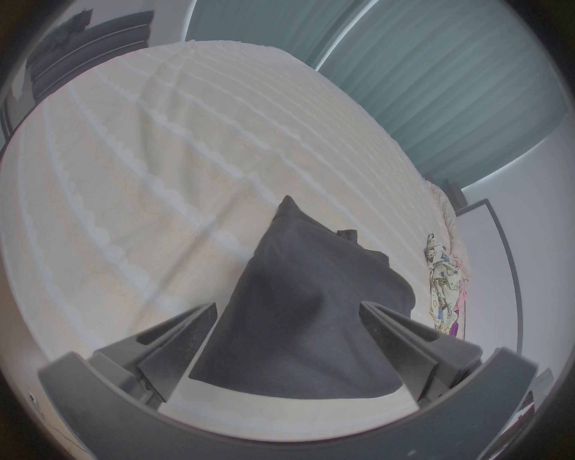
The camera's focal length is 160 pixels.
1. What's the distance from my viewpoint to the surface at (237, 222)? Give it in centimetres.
Around 16.2 centimetres.
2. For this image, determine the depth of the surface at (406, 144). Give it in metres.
1.080 metres, roughly.
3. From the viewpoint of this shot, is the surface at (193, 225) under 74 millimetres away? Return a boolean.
False
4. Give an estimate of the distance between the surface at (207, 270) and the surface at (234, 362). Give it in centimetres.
I'd say 8.4 centimetres.
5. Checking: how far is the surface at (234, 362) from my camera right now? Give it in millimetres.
I'd say 101 millimetres.
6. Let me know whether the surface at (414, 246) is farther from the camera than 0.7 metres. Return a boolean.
False
